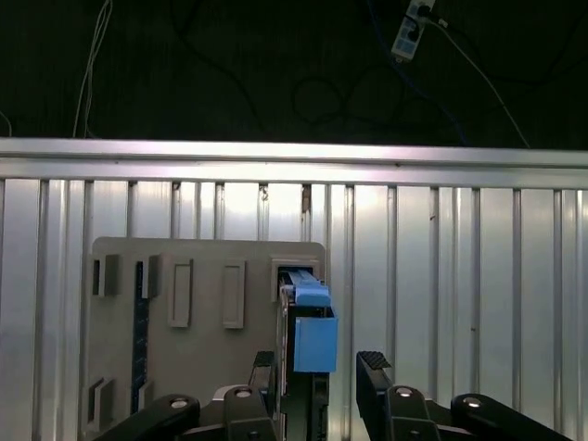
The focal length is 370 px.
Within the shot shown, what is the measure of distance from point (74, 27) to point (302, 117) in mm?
801

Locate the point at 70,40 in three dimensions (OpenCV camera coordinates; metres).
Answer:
(-0.730, -0.588, 1.191)

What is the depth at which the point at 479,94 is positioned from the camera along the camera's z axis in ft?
4.009

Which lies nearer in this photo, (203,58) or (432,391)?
(432,391)

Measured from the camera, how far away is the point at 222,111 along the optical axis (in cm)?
118.8

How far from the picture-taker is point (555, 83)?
1.237 m

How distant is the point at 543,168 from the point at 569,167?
26mm

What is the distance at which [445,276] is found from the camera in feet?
1.129

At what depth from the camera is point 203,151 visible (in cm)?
34.0

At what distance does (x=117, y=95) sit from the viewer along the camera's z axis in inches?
46.60

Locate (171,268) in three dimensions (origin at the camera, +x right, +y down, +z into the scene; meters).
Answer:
(-0.106, 0.041, 0.316)

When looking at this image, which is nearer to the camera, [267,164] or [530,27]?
[267,164]

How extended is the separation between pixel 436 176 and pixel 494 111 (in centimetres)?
107.7

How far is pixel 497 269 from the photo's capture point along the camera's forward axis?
13.61 inches

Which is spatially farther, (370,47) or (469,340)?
(370,47)

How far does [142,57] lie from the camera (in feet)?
3.905

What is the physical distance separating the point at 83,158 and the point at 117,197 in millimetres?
48

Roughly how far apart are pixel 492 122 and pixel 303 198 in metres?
1.132

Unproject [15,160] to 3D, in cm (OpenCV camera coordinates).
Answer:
(-25.6, -5.5, 33.4)

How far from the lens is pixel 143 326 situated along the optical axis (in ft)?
1.024

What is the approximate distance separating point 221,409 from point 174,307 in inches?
8.69
